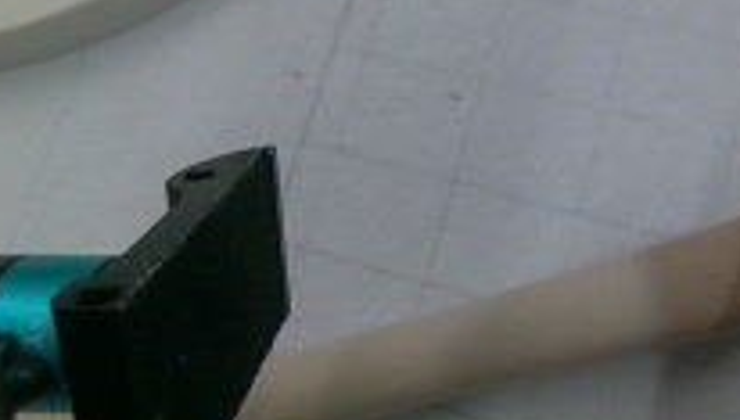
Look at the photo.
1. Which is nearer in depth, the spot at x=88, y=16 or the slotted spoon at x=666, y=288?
It's the slotted spoon at x=666, y=288.
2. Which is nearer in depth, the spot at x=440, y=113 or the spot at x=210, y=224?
It's the spot at x=210, y=224.
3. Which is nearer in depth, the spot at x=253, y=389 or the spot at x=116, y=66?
It's the spot at x=253, y=389.
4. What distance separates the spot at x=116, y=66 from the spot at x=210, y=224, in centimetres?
Around 9.6 cm, point to point.
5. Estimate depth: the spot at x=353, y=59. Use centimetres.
15.4 cm, roughly.
